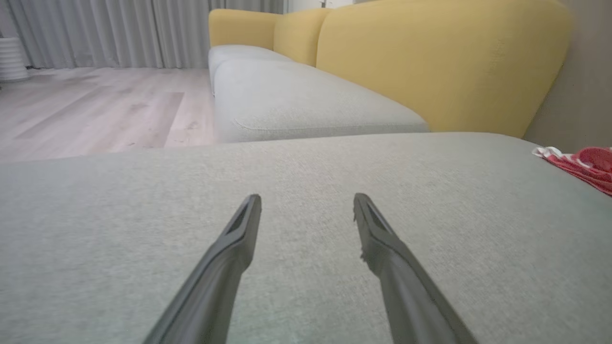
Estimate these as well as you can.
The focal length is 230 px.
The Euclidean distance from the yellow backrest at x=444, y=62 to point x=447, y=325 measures 77.6 cm.
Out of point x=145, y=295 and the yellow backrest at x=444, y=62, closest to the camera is point x=145, y=295.
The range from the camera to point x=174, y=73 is 262.5 cm.
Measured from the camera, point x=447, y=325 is 5.2 cm away.
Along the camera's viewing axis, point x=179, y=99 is 177.5 cm out.
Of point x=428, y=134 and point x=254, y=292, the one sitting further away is point x=428, y=134.
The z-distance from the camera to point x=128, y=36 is 263.4 cm.
